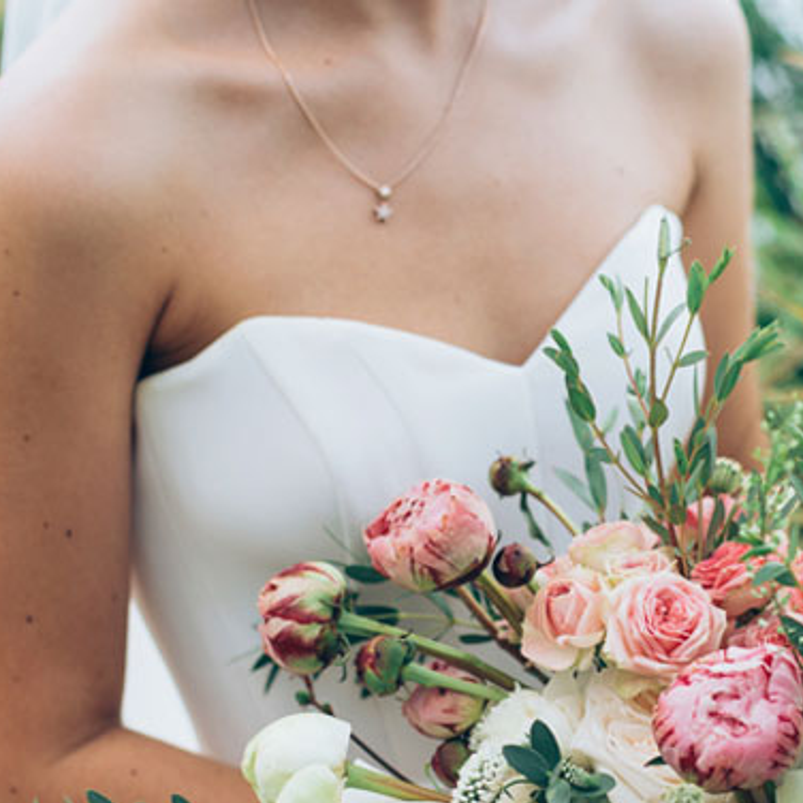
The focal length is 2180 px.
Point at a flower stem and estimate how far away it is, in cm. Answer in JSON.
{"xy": [428, 648], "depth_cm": 89.6}
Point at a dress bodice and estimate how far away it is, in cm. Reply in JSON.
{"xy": [332, 470], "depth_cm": 106.6}
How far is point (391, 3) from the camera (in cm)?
114.3
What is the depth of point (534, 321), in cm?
114.3
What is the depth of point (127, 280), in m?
1.024
